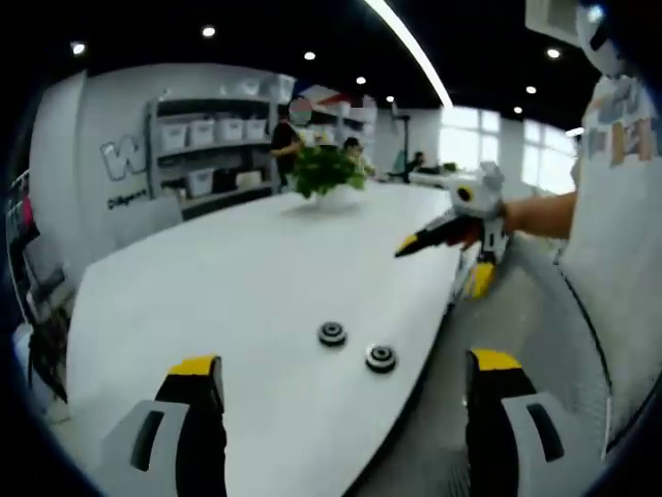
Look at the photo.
Let me know the depth of the spot at column 438, row 156. Reply in plain English.
=> 396 cm.
Let me know the depth of the spot at column 340, row 96. Reply in plain English.
=> 337 cm.
Let me know the depth of the spot at column 520, row 181. Reply in plain English.
=> 314 cm.
